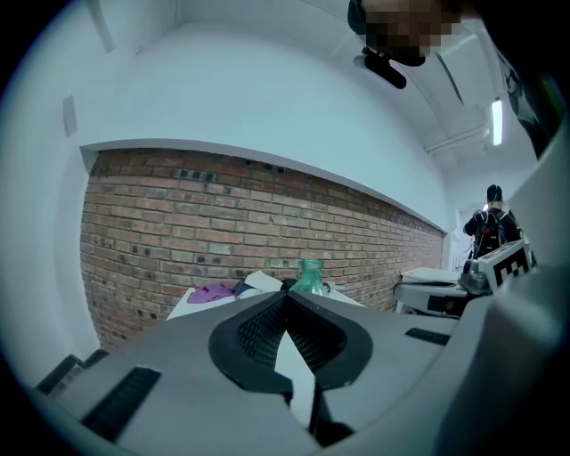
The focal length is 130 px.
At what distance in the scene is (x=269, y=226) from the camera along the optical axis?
0.718 metres

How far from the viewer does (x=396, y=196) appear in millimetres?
942

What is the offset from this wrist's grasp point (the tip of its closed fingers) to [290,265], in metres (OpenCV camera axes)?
(0.037, 0.174, 0.638)

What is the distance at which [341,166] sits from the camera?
728 millimetres

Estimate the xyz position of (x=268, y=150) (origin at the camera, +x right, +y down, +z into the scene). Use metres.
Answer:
(-0.068, -0.359, 0.582)

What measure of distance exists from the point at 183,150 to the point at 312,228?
2.840 feet

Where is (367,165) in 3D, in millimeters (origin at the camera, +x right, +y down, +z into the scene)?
(601, -434, 818)

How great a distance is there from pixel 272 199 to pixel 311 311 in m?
0.686

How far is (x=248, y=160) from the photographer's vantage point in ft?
2.276

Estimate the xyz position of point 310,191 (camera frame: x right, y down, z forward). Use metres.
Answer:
(0.171, -0.219, 0.813)

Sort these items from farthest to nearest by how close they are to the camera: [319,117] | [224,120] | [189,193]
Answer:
[319,117]
[189,193]
[224,120]

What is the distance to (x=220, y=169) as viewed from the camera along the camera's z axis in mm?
643

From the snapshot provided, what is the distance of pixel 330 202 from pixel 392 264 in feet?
3.239

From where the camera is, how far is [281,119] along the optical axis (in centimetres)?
61.2

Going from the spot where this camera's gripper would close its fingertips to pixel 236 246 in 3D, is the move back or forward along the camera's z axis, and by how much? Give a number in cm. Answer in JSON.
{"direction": "forward", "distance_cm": 54.6}

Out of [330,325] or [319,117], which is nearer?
[330,325]

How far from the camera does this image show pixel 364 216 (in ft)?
3.194

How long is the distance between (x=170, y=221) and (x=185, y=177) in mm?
235

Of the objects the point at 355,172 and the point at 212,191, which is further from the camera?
the point at 355,172

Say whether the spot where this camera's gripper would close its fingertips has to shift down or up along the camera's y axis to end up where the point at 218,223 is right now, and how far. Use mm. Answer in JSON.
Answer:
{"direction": "up", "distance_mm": 64}

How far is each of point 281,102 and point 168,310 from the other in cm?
131.0

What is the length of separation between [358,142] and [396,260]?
3.971 ft

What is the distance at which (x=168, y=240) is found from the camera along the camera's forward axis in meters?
0.545

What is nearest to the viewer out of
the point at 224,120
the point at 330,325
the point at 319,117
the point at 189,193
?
the point at 330,325

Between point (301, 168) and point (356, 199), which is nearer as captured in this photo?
point (301, 168)

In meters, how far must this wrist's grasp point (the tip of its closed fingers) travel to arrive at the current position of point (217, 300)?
0.561

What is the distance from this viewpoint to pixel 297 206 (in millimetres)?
780
